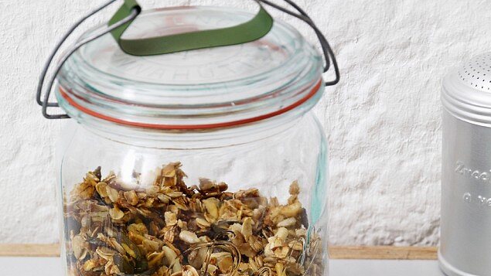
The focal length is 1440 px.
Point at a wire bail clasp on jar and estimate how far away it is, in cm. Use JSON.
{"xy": [176, 39], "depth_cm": 65.0}
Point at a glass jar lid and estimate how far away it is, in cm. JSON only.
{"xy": [190, 75], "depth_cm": 62.3}
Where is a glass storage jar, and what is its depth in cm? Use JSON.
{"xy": [190, 188], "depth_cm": 64.4}
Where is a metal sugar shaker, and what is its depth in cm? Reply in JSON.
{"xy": [488, 163], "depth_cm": 75.1}
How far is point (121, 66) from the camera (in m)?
0.633
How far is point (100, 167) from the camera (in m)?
0.661
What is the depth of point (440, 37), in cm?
79.4
